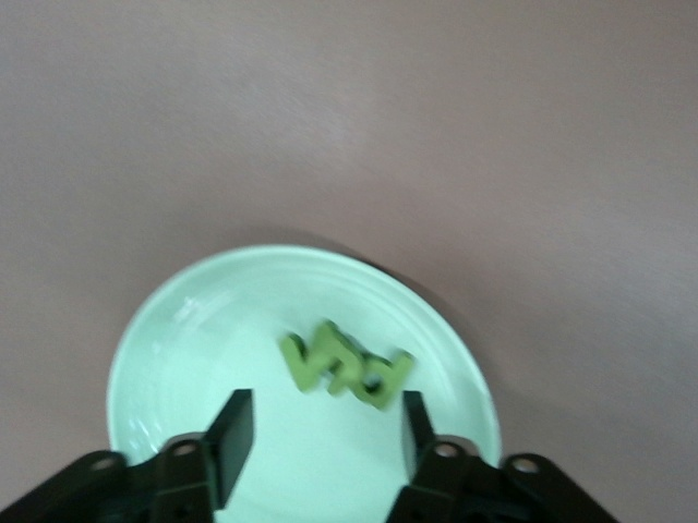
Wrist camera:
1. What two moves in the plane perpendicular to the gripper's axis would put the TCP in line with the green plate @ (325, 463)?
0.5 cm left, then 5.3 cm down
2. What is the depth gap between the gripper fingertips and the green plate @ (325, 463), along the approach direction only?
around 6.4 cm
